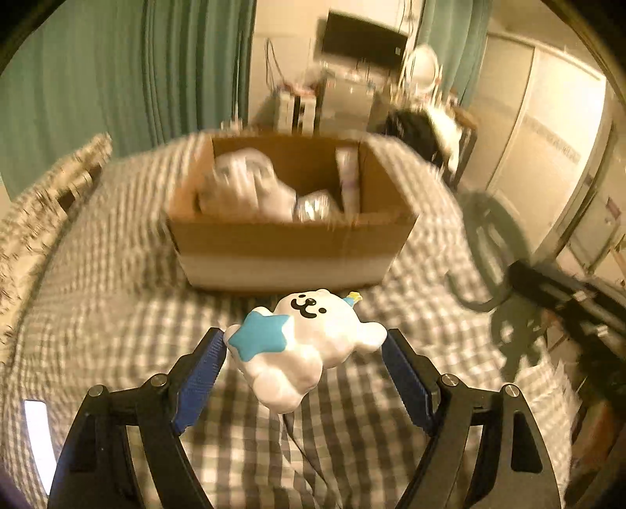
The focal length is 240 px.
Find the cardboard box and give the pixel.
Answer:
[289, 243]

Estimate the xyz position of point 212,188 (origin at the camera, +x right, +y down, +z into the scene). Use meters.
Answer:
(-0.088, -0.077, 0.213)

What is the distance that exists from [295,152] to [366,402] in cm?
30.8

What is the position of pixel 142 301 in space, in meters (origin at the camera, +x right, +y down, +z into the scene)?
(-0.162, 0.034, 0.202)

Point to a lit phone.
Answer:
(37, 439)

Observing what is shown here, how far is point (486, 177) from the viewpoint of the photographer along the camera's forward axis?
1744 mm

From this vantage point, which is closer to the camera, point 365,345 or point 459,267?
point 365,345

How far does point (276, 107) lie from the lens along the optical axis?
144.0cm

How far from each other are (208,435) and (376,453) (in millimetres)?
125

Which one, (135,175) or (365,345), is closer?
(365,345)

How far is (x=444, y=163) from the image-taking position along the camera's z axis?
97.7 centimetres

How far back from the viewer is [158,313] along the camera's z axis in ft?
0.632

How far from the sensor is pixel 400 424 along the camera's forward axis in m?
0.146

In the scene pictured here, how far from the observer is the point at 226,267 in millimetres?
205

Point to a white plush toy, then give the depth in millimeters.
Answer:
(313, 345), 86 millimeters

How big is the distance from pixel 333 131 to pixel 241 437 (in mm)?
1882

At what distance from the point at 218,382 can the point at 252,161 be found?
0.689 ft

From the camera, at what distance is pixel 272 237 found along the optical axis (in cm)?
18.3

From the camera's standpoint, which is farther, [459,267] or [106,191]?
[106,191]

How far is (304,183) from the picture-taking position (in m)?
0.345
